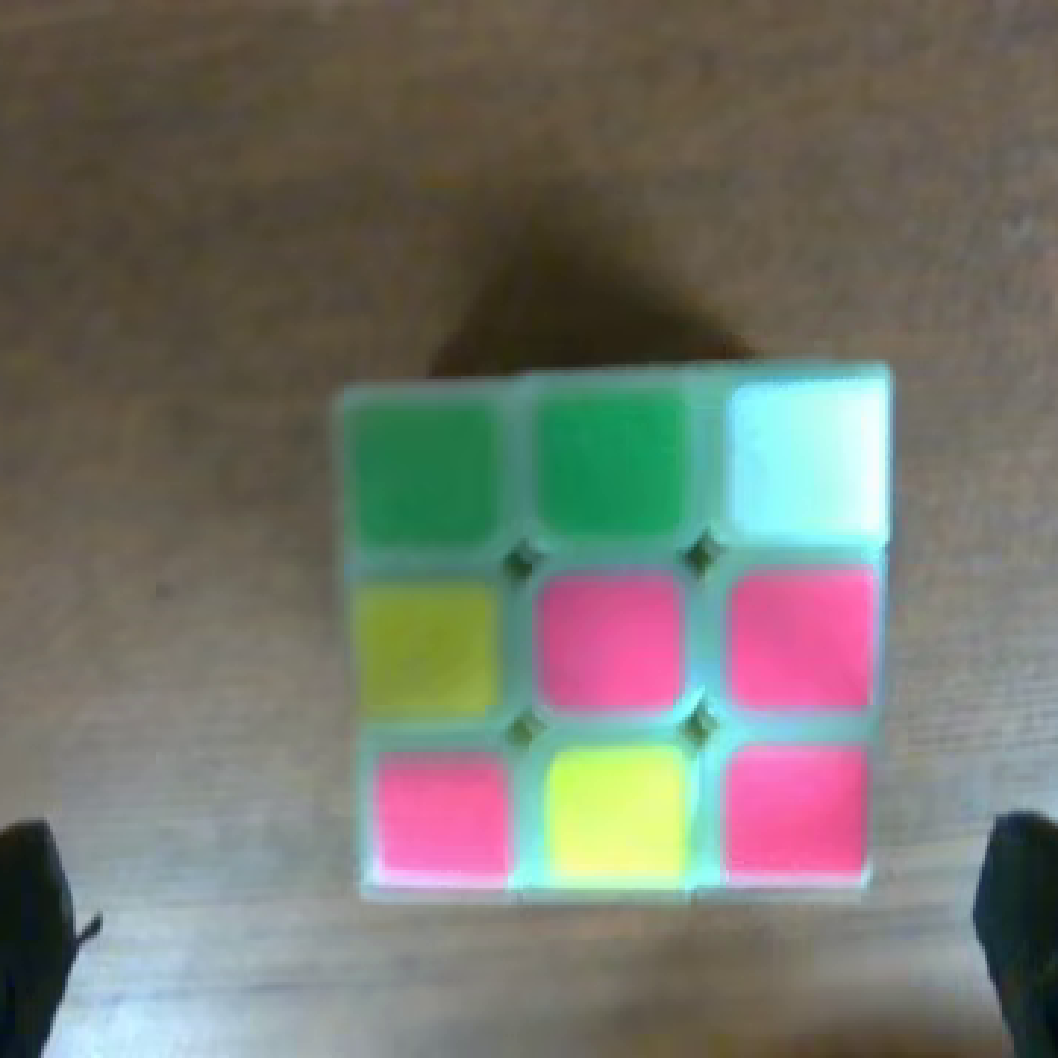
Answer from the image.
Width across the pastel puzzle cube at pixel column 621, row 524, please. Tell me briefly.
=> 2.2 in, roughly.
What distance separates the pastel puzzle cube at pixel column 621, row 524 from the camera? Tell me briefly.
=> I'd estimate 3.8 in.
